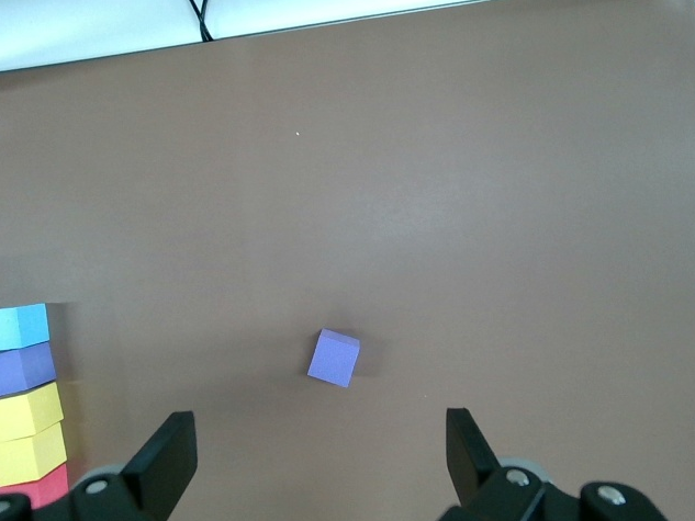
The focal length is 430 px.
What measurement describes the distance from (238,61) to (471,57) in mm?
358

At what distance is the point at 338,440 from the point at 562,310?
39.9 cm

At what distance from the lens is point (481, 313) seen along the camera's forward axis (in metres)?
0.649

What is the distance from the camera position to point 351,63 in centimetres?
65.1

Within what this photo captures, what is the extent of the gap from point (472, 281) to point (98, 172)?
1.987 ft

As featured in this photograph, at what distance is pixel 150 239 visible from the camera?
66.1 cm

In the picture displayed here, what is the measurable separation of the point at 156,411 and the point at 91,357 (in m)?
0.134

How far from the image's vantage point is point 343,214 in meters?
0.654

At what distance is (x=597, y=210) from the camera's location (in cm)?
64.4

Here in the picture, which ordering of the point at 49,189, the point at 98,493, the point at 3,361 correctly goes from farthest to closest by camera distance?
the point at 49,189 > the point at 3,361 > the point at 98,493

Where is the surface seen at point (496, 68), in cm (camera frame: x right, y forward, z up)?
(22.8, 64.6, 29.4)

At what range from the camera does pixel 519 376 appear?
2.128 ft

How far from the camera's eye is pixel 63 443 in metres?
0.659

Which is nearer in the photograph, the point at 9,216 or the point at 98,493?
the point at 98,493

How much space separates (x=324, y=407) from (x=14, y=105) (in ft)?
2.218

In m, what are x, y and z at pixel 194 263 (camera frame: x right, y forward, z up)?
(-0.237, 0.659, -0.005)

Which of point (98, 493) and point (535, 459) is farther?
point (535, 459)

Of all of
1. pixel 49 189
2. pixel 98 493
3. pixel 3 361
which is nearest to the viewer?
pixel 98 493

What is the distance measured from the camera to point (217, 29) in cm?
65.2

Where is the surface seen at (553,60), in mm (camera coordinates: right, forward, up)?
(316, 644, 306)

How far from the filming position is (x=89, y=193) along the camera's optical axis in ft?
2.173

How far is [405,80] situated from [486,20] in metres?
0.155

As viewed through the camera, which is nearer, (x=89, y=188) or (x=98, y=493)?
(x=98, y=493)
